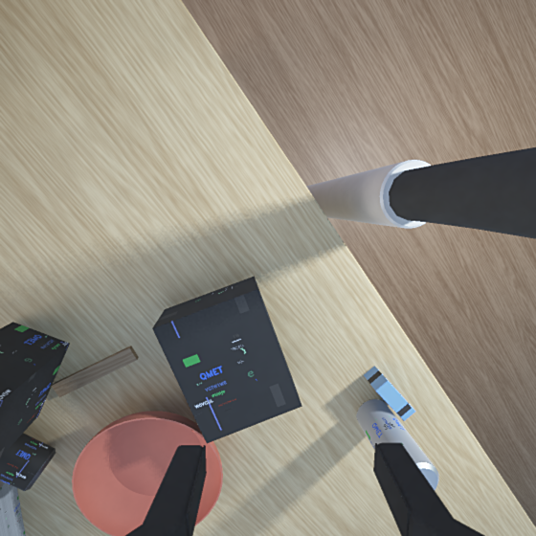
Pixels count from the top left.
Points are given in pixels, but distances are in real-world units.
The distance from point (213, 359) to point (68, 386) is 22.0 centimeters.
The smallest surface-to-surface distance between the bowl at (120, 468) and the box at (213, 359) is 0.7 centimeters.
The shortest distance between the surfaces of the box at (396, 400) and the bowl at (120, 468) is 23.7 centimeters.
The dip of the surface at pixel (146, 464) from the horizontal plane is 0 deg.
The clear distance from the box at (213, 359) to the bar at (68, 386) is 6.1 centimeters.
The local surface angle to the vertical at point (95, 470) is 46 deg.
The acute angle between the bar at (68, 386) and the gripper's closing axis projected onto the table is 25 deg.
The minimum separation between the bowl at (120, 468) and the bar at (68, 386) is 6.1 centimeters.
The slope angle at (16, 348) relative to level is 90 deg.
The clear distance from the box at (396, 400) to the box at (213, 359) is 11.2 centimeters.
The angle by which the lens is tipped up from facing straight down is 13 deg.
